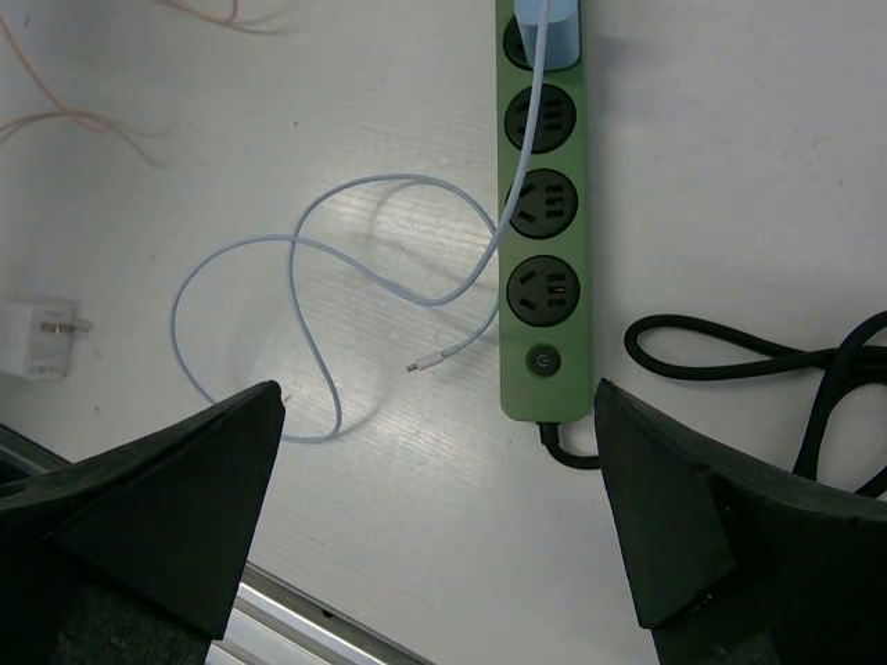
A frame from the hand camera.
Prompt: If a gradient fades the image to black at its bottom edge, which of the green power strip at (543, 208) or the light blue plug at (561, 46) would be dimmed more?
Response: the green power strip

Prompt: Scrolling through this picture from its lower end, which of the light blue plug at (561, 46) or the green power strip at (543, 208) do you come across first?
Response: the green power strip

